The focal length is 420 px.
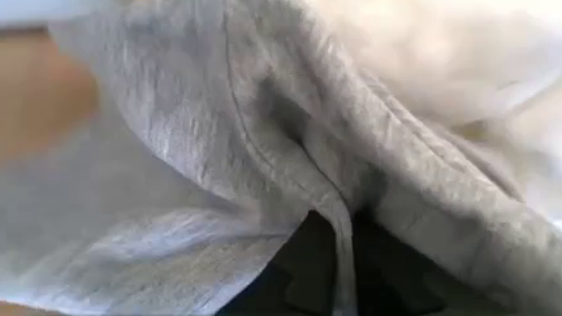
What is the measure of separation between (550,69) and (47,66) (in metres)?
0.193

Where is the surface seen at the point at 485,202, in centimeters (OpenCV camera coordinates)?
(4.7, 1.0, 9.4)

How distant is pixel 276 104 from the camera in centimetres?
11.6

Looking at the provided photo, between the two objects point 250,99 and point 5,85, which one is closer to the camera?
point 250,99

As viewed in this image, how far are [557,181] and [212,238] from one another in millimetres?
107

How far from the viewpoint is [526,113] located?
0.129 m

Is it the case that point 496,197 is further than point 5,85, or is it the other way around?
point 5,85

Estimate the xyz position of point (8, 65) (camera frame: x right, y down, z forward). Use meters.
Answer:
(-0.115, -0.039, 0.182)

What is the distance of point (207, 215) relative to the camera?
127mm

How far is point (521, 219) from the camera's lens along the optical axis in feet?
0.309

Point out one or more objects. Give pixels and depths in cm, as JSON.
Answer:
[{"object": "grey garment", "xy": [271, 178], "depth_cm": 11.3}]

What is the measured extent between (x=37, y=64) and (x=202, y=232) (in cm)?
11.7

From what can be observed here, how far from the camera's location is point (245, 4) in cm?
11.7

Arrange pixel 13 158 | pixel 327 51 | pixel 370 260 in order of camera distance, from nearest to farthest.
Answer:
pixel 370 260 → pixel 327 51 → pixel 13 158

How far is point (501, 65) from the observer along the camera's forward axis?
0.130m

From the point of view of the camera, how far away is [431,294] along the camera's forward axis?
2.47 inches

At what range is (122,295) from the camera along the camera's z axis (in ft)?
0.413
